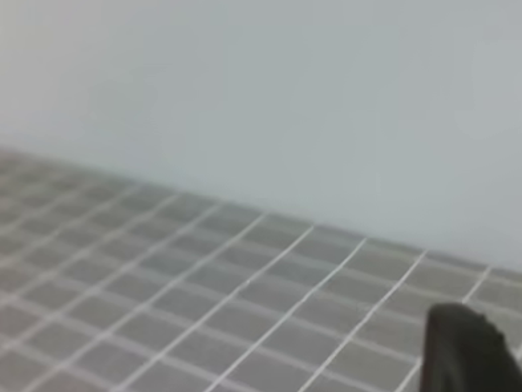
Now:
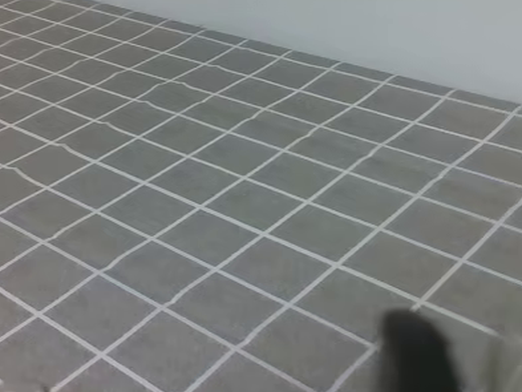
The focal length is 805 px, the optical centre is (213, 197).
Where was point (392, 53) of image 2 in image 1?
[265, 196]
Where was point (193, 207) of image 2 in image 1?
[98, 336]
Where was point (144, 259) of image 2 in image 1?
[56, 384]
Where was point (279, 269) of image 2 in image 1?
[172, 386]
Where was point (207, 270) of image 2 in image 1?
[111, 390]
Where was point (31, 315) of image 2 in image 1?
out of view
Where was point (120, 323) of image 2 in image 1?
out of view
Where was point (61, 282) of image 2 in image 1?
out of view
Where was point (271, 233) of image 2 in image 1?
[165, 355]
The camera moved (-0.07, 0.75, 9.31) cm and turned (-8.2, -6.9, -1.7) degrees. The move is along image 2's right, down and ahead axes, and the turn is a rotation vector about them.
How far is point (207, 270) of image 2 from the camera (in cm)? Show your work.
Match in image 1: (111, 390)
Lens distortion: small
With the camera's turn undone = (111, 390) rotated by (8.2, 6.9, 1.7) degrees = (206, 269)
Parallax in x = 206 − 207 = -1 px, too small to triangulate
Estimated depth ≈ 41.8 cm
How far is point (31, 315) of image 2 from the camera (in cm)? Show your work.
Match in image 1: out of view, so can't triangulate
Estimated depth ≈ 39.9 cm
